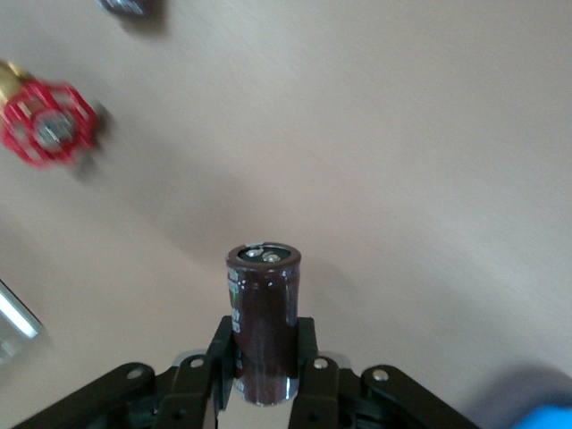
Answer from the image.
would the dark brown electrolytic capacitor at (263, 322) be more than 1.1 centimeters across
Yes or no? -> Yes
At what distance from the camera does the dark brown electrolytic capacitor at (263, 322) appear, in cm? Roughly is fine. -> Approximately 13 centimeters
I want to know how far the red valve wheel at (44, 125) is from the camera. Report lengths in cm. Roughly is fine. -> Approximately 19 centimeters
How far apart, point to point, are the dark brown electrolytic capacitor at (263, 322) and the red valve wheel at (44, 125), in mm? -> Approximately 162 millimeters
